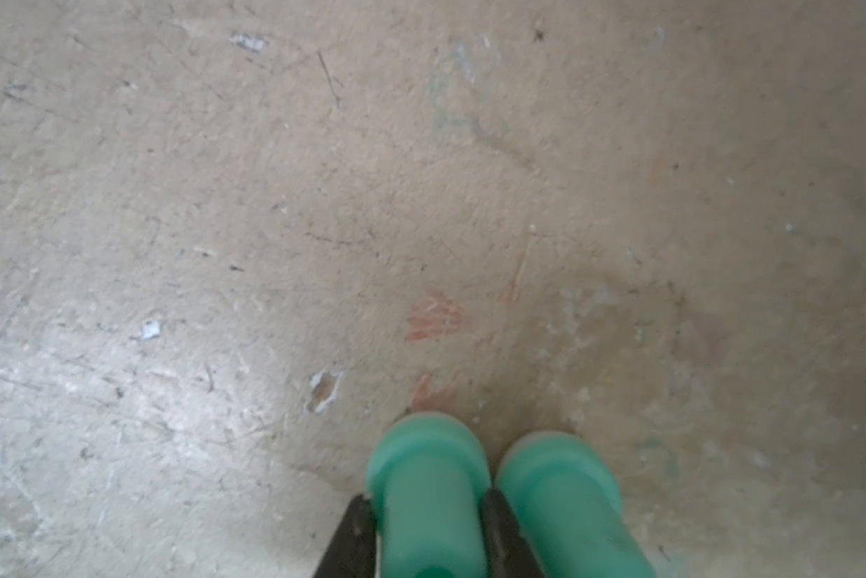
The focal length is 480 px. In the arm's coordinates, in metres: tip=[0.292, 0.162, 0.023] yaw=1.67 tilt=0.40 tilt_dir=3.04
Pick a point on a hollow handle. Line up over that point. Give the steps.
Hollow handle: at (427, 551)
Going straight down, the gripper lands at: (426, 519)
Error right in the picture ≈ -0.001 m
Error up in the picture ≈ 0.006 m (as if seen from straight overhead; perspective puts the point's pixel below the landing spot)
Picture right, in the arm's axes = (cos(yaw), sin(yaw)) = (cos(1.67), sin(1.67)) = (-0.099, 0.995)
Picture up, in the arm's axes = (-sin(yaw), cos(yaw)) = (-0.995, -0.099)
Move = error right × picture right + error up × picture up = -0.001 × (-0.099, 0.995) + 0.006 × (-0.995, -0.099) = (-0.006, -0.002) m
New position = tip + move = (0.292, 0.162) + (-0.006, -0.002) = (0.286, 0.160) m
Length of the move = √((-0.006)² + (-0.002)²) = 0.006 m
Lined up already (within 0.02 m)? 0.006 < 0.02, so yes
